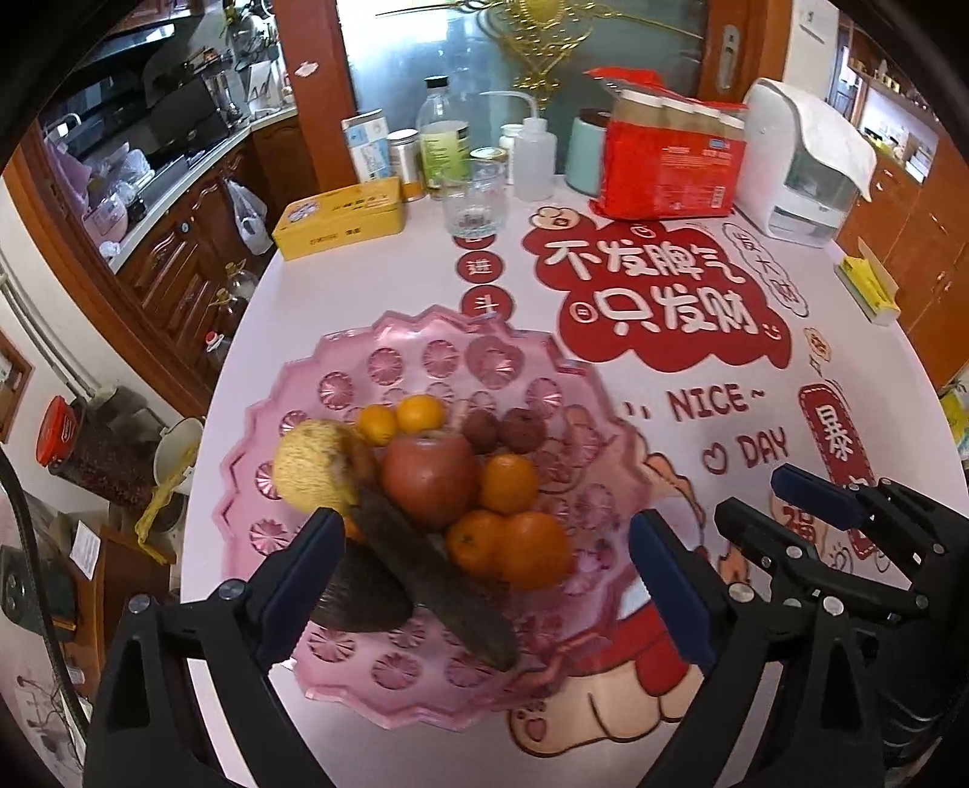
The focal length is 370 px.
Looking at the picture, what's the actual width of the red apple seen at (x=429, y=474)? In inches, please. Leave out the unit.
2.4
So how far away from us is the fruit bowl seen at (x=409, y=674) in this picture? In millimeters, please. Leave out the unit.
170
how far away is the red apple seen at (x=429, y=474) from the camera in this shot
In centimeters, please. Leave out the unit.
21.9
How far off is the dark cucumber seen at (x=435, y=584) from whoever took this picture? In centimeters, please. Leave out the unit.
19.6
